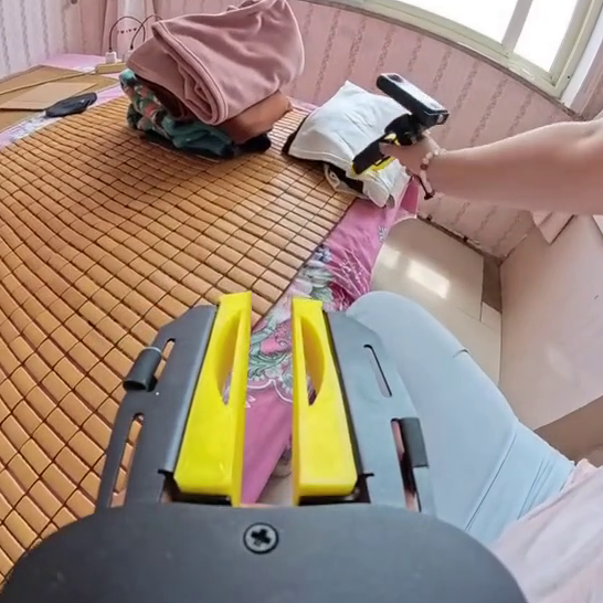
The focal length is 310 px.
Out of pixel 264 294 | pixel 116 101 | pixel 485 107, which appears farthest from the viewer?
pixel 485 107

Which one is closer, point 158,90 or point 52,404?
point 52,404

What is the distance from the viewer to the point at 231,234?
1.857ft

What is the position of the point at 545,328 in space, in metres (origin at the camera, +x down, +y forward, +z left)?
(0.123, 1.141, -1.076)

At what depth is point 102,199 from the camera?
0.558 meters

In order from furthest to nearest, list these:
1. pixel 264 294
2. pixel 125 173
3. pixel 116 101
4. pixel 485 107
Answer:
pixel 485 107
pixel 116 101
pixel 125 173
pixel 264 294

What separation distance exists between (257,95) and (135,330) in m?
0.588

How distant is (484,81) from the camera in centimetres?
119.8

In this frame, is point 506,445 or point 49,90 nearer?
point 506,445

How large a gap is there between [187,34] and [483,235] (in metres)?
1.941

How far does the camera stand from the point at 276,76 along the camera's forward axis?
0.656 meters

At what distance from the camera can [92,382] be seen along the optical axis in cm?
34.9

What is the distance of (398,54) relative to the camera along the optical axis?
128.0 cm

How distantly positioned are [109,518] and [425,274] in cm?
173.4

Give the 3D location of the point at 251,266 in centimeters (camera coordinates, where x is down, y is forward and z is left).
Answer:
(-6.0, 52.9, 8.6)

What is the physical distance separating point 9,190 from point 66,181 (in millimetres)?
167

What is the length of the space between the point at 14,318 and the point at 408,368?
59.5 cm

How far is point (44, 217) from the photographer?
495 mm

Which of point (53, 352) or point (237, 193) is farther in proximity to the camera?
point (237, 193)

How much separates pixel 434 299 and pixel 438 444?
4.373 ft

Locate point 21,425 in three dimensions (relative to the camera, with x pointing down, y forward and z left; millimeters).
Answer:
(168, 284, 362)

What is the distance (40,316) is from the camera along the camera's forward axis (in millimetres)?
380

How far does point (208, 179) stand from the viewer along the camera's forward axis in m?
0.657
